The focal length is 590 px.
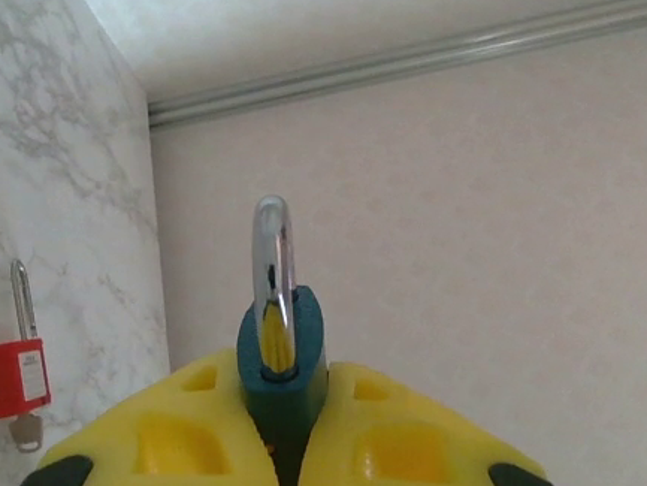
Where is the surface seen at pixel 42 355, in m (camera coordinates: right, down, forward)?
(-0.192, 0.077, 0.391)

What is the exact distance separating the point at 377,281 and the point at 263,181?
8.74 inches

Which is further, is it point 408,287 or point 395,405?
point 408,287

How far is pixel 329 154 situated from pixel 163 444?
81.0 centimetres

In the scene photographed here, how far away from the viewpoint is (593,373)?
75.5cm

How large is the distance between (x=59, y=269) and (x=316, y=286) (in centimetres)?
39.2

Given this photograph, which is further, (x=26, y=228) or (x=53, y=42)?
(x=53, y=42)

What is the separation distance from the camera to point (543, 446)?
2.413 feet

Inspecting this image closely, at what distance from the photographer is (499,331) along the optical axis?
77.7 cm

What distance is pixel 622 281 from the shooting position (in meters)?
0.78

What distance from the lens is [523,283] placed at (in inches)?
31.22

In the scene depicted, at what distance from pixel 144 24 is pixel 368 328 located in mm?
490

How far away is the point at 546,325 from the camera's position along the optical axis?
0.78 m

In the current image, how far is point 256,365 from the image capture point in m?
0.07

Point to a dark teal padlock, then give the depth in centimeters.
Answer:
(283, 359), 7.2 centimeters

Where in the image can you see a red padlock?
[17,376]

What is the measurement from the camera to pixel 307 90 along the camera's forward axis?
0.88m

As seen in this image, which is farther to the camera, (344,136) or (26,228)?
(344,136)

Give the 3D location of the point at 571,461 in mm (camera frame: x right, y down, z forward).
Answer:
(295, 260, 729)
